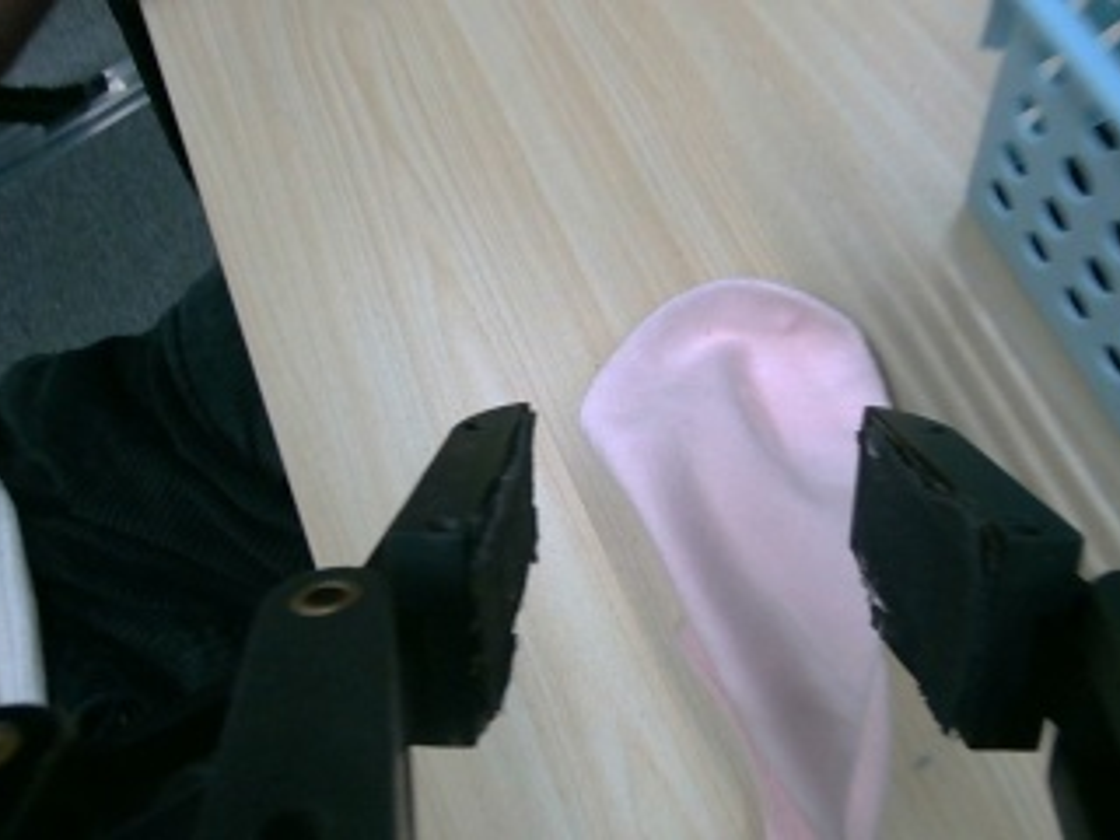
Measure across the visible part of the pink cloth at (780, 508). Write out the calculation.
Physical size ≈ 10.9 cm
Edges: (684, 295), (887, 744)
Apparent size = √((887 − 684)² + (744 − 295)²) = 493 px
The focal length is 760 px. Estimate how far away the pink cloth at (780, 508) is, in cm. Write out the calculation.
Distance from the camera = focal length × physical size ÷ apparent size = 760 × 10.9 ÷ 493 = 16.8 cm
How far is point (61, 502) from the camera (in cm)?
28.6
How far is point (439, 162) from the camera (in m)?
0.24
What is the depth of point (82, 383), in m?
0.30
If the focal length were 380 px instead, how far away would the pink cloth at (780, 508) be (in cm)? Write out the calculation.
Distance from the camera = focal length × physical size ÷ apparent size = 380 × 10.9 ÷ 493 = 8.4 cm
